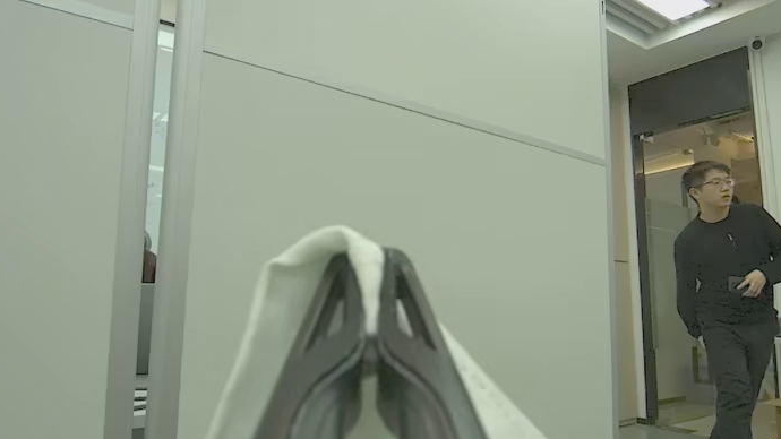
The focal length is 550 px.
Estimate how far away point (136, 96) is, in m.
0.660
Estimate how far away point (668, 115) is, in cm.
393.6
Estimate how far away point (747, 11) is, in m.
3.199
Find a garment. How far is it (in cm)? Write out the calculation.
Position in the image: (736, 246)
Endpoints: (724, 218), (749, 323)
Span in the image = sqrt((749 - 724)^2 + (323 - 218)^2) = 108 px
True span: about 49.6 cm
Distance from the camera = focal length * true span / span in the image = 550 * 49.6 / 108 = 252.6 cm
